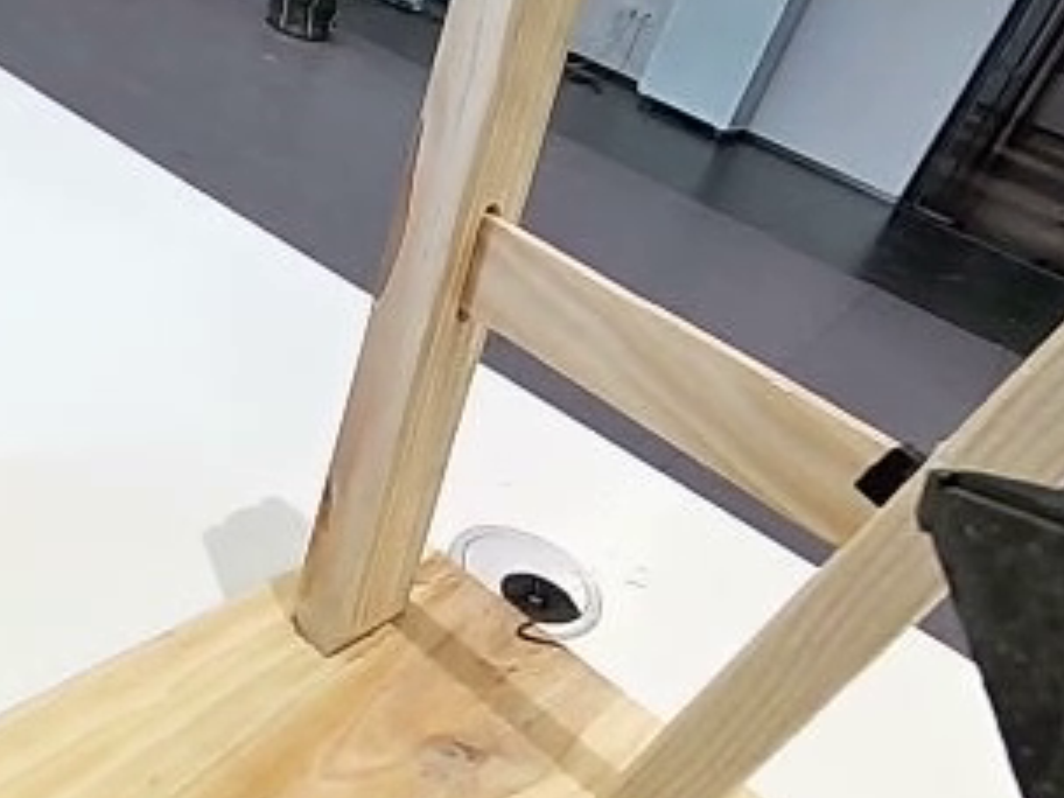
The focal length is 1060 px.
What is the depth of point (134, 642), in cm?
29.1
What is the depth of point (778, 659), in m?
0.223
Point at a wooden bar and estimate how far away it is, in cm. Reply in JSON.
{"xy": [782, 442], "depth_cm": 22.8}
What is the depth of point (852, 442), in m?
0.220
